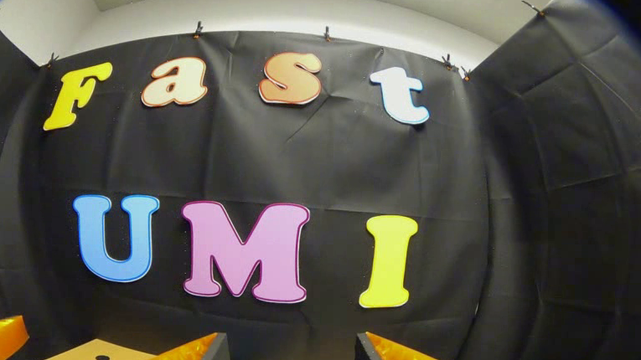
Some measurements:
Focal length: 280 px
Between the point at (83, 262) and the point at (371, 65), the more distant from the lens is the point at (371, 65).
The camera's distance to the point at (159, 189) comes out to 721 mm.
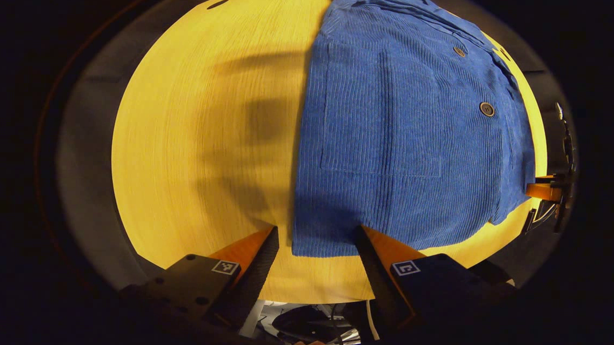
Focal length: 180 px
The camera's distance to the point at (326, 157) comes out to 140 mm.
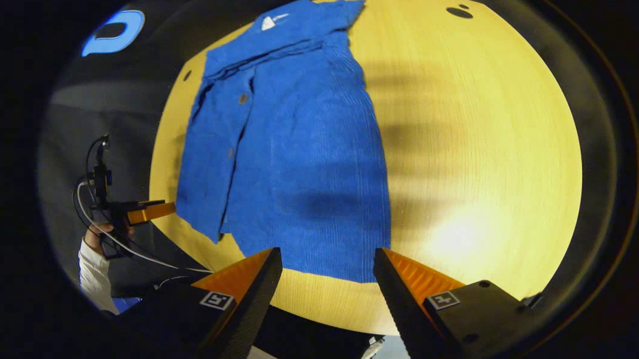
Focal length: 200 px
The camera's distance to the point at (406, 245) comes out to 181 mm.
